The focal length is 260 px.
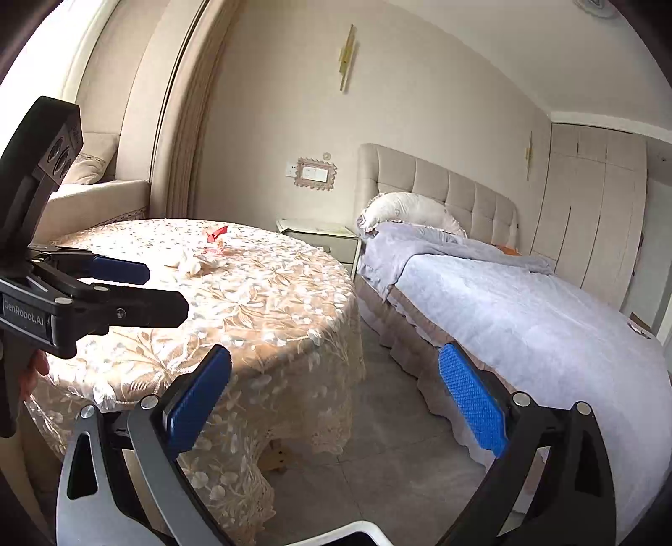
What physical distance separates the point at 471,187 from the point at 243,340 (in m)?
2.300

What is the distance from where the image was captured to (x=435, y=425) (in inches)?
30.89

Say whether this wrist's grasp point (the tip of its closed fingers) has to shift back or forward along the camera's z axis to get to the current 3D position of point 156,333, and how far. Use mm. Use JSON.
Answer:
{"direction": "forward", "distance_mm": 98}

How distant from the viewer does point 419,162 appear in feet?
5.758

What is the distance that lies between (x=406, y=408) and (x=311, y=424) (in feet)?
2.297

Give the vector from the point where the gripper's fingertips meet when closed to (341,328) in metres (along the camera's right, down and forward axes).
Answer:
(0.007, 0.034, 0.219)

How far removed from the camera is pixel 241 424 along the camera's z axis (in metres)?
0.258

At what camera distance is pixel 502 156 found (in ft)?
6.643

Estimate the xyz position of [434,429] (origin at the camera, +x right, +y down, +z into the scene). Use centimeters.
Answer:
(35.8, 55.5, 76.7)

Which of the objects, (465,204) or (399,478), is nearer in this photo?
(399,478)

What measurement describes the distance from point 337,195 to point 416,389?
4.384 feet

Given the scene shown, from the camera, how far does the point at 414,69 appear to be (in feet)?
4.933

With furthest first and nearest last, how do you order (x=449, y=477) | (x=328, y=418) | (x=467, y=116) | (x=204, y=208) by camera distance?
(x=467, y=116) → (x=204, y=208) → (x=449, y=477) → (x=328, y=418)

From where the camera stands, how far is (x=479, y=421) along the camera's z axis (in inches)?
2.82

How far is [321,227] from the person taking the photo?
1.598m

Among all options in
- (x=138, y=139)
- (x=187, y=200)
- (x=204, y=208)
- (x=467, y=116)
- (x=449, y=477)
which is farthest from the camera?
(x=467, y=116)

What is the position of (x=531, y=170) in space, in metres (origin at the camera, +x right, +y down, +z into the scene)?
(2.334, -1.258, 2.219)

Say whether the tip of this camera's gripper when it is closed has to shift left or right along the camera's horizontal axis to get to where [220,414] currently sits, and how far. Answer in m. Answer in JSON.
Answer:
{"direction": "left", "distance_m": 0.111}

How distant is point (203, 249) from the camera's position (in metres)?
0.509

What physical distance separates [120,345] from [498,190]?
9.394 feet

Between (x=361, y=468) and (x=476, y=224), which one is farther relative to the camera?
(x=476, y=224)

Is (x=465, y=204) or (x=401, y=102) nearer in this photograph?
(x=401, y=102)

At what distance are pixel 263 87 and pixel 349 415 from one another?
1.805 m

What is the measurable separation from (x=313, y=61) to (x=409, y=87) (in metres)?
0.767

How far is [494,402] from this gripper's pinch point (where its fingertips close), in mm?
81

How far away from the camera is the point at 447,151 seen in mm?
1845

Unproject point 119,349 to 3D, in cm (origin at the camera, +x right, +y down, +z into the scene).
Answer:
(-21.4, 7.2, 18.2)
